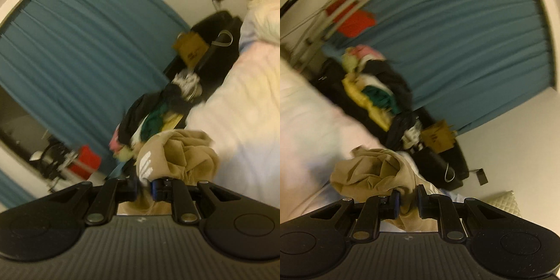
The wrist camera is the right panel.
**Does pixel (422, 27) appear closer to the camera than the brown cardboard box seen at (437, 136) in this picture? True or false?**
True.

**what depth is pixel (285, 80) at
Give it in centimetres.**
Roughly 30.0 centimetres.

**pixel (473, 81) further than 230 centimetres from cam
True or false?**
False.

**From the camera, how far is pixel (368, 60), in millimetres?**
Roughly 921 millimetres.

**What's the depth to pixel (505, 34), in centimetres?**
Roughly 114.5 centimetres.

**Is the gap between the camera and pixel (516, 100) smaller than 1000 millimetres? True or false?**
False.

